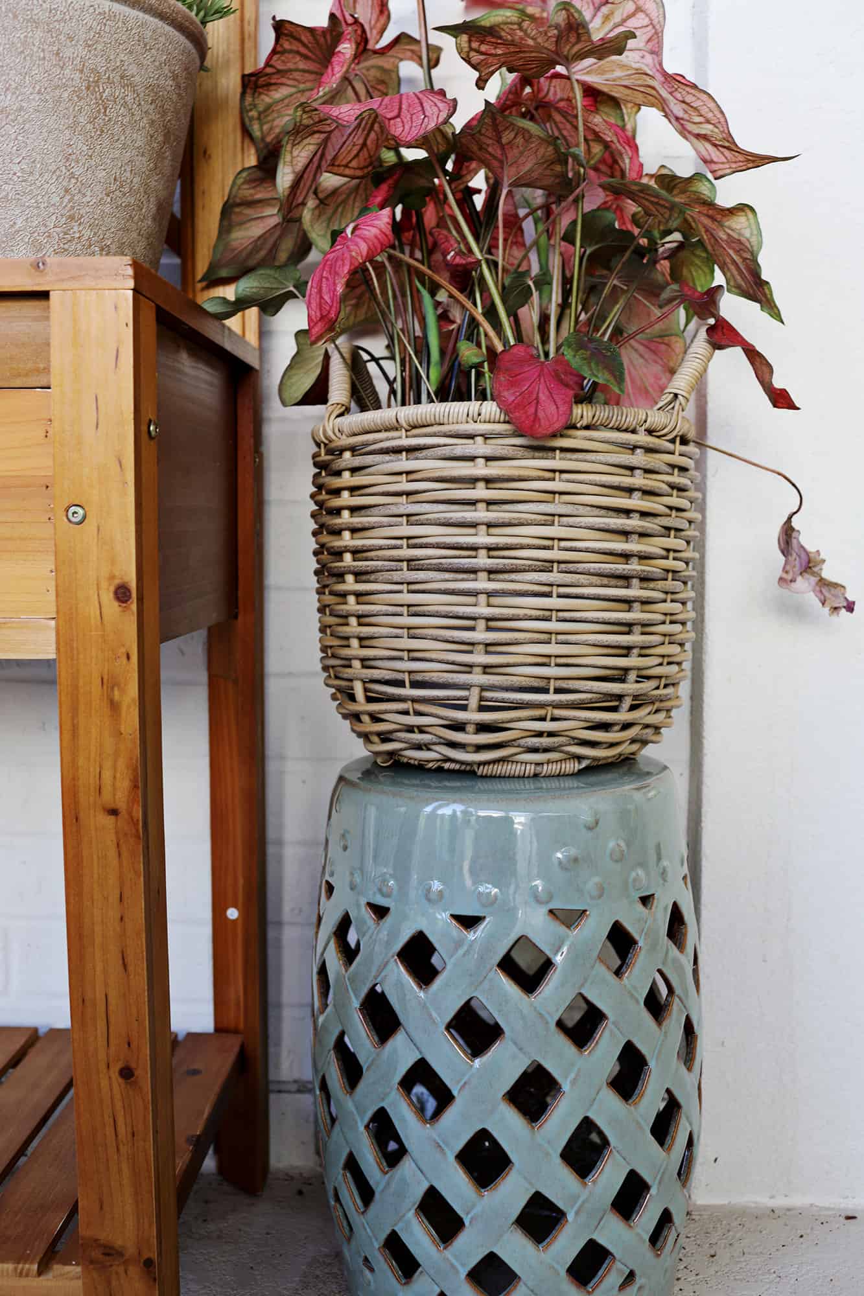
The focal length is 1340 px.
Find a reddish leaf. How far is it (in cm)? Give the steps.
Position in the image: (707, 227)
Opposite edges: (605, 180), (781, 316)
Size in the image = √((781 - 605)² + (316 - 180)²) = 222 px
Physical size ≈ 18.2 cm
Depth = focal length · physical size / size in the image = 1340 · 18.2 / 222 = 109.9 cm
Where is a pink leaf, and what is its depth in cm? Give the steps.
Position in the image: (400, 113)
Opposite edges: (319, 111), (454, 111)
Size in the image = 454 - 319 = 135 px
Physical size ≈ 10.0 cm
Depth = focal length · physical size / size in the image = 1340 · 10.0 / 135 = 99.3 cm
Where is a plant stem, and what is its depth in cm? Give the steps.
Position in the image: (577, 207)
Opposite edges: (572, 70), (572, 332)
Size in the image = 332 - 70 = 262 px
Physical size ≈ 21.4 cm
Depth = focal length · physical size / size in the image = 1340 · 21.4 / 262 = 109.5 cm
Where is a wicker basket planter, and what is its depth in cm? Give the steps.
Position in the image: (507, 577)
Opposite edges: (321, 615), (694, 538)
Size in the image = √((694 - 321)² + (615 - 538)²) = 381 px
Physical size ≈ 30.0 cm
Depth = focal length · physical size / size in the image = 1340 · 30.0 / 381 = 105.5 cm
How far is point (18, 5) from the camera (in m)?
1.017
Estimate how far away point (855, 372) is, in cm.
138.2
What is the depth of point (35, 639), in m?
0.972
